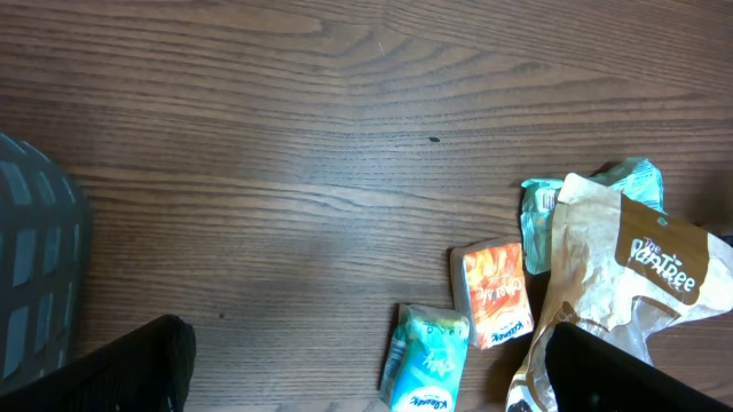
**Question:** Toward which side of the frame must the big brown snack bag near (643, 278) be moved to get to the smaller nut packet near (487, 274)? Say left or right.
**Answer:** Left

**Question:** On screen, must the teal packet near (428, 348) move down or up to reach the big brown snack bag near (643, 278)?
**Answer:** Up

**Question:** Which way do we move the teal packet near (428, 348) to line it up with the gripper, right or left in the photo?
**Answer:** Left

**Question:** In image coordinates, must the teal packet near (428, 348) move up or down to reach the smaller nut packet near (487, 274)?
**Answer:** Up

